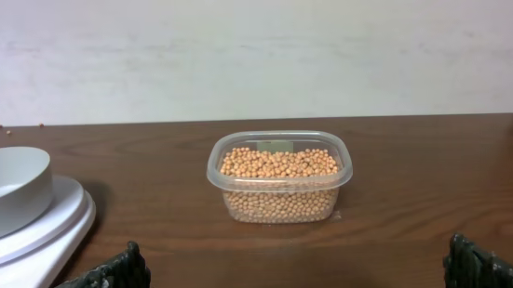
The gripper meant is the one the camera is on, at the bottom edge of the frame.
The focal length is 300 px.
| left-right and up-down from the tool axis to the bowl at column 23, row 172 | 29.7 cm left; 7.3 cm down |
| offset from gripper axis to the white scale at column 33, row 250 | 24.5 cm left; 12.1 cm down |
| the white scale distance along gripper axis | 15.2 cm |
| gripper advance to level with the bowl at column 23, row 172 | 22.5 cm |
